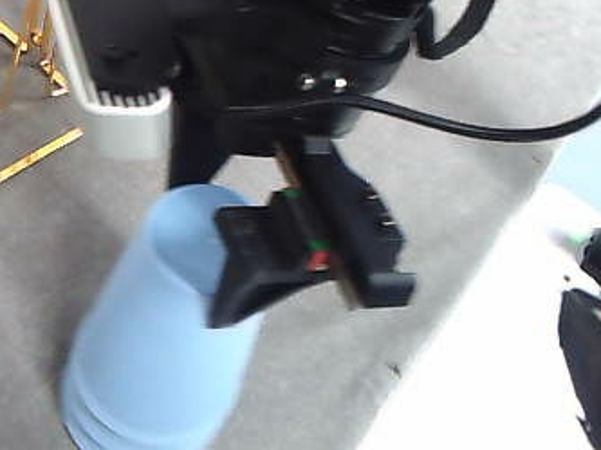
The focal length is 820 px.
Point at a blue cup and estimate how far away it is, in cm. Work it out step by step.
Position in the image: (148, 389)
Edges: (94, 306), (248, 357)
Size in the image = √((248 - 94)² + (357 - 306)²) = 162 px
True size ≈ 7.4 cm
Distance = focal length × true size / size in the image = 820 × 7.4 / 162 = 37.5 cm
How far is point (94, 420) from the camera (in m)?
0.392
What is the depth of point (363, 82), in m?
0.269
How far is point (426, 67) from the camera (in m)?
0.699
